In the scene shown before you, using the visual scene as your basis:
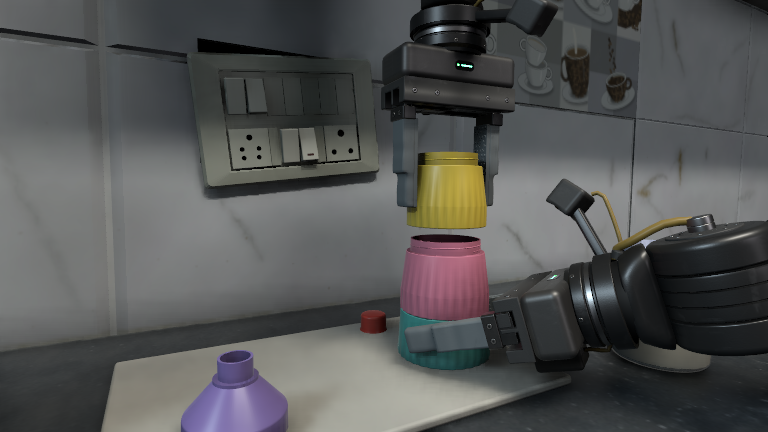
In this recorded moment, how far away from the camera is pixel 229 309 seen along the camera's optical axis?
1.661 feet

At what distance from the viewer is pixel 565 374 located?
0.349 meters

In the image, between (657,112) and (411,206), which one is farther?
(657,112)

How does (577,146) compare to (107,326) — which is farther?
(577,146)

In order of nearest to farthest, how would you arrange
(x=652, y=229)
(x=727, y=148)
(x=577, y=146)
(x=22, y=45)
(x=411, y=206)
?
(x=652, y=229) < (x=411, y=206) < (x=22, y=45) < (x=577, y=146) < (x=727, y=148)

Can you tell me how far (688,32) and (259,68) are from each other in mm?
939

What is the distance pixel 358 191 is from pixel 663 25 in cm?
77.0

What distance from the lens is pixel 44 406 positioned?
0.307 meters

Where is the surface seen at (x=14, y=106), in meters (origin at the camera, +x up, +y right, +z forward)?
(0.103, -0.347, 0.401)

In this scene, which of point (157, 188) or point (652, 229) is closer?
point (652, 229)

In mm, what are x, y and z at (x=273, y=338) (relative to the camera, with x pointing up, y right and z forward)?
(-122, -110, 424)

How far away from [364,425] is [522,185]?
54.3 centimetres

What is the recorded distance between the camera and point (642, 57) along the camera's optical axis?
0.852 m

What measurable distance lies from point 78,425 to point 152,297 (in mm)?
196

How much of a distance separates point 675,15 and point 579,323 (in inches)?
35.79

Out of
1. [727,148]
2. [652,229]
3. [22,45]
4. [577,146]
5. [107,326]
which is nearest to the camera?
[652,229]

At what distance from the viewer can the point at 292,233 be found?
536 mm

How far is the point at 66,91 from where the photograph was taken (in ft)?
1.372

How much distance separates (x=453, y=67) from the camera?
0.351m

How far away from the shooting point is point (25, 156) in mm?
407

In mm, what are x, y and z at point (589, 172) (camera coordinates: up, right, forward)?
(82, 385, 799)

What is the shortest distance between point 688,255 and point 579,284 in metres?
0.069

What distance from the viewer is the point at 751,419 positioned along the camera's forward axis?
29.8 cm
